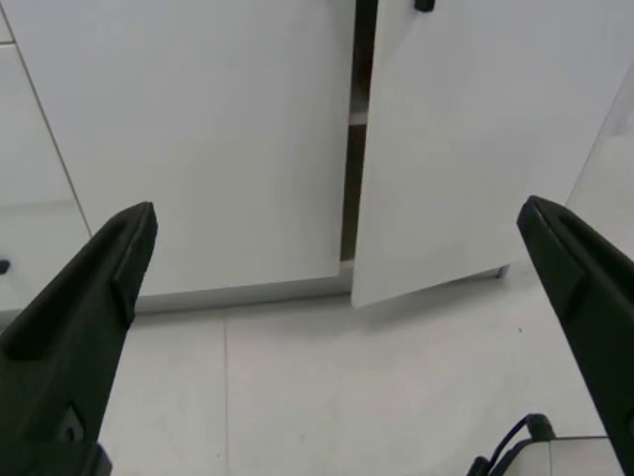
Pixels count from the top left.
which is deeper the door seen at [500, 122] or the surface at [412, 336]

surface at [412, 336]

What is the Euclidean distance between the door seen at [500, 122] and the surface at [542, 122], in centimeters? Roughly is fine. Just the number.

7

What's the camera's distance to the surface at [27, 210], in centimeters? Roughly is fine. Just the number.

67

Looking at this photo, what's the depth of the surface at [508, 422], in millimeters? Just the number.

756

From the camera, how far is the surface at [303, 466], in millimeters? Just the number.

697

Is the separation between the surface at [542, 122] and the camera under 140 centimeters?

Yes

